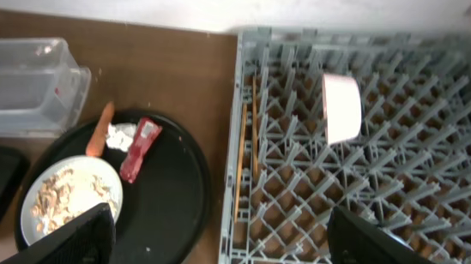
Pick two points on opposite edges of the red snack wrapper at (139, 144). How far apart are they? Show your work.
Actual size ≈ 12.9 cm
Edges: (122, 178), (152, 122)
Size in the image = sqrt((152 - 122)^2 + (178 - 122)^2) = 64 px
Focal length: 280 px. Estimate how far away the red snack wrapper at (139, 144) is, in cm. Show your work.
Distance = focal length * actual size / size in the image = 280 * 12.9 / 64 = 56.4 cm
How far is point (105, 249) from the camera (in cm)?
9.0
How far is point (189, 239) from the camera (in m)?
0.486
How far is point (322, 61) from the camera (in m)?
0.637
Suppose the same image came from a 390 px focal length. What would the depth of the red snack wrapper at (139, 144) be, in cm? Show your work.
Distance = focal length * actual size / size in the image = 390 * 12.9 / 64 = 78.6 cm
